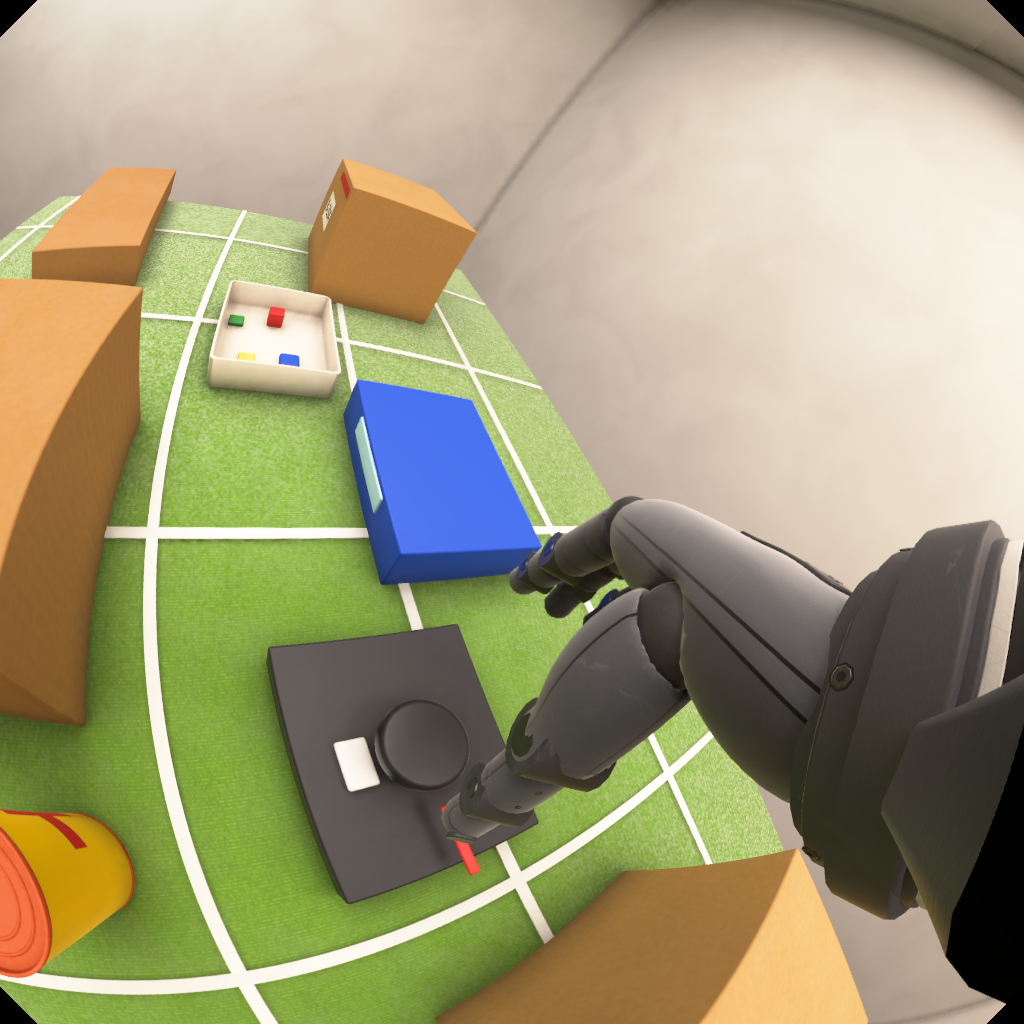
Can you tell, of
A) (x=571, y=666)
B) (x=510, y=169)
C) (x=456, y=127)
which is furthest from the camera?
(x=510, y=169)

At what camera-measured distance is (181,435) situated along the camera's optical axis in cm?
28.4

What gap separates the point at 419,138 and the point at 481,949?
2.390 metres

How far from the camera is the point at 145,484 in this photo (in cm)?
24.1

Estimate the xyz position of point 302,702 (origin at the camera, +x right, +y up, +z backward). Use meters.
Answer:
(-0.122, -0.111, -0.207)

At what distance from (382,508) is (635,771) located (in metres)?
0.329

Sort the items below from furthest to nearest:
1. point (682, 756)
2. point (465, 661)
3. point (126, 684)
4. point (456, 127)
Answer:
point (456, 127)
point (682, 756)
point (465, 661)
point (126, 684)

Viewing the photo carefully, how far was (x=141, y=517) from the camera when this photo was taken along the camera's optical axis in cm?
22.7

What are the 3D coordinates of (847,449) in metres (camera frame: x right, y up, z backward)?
(0.778, 0.145, -0.752)

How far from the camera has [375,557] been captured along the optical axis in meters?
0.328

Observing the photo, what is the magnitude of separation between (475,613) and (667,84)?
6.601 ft

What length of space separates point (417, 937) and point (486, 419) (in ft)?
1.830

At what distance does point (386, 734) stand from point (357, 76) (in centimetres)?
219.8

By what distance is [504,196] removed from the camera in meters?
1.753

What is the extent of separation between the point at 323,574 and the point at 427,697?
12.3 cm

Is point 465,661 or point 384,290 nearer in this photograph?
point 465,661

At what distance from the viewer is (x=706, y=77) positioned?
841mm

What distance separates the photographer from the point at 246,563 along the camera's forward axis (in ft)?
0.867

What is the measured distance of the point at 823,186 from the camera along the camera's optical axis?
0.677 metres

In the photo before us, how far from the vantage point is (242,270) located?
1.538ft

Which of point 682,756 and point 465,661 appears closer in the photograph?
point 465,661

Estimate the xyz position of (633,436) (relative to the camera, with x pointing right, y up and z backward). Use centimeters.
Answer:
(37.1, 23.1, -123.6)

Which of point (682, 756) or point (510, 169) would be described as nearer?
point (682, 756)
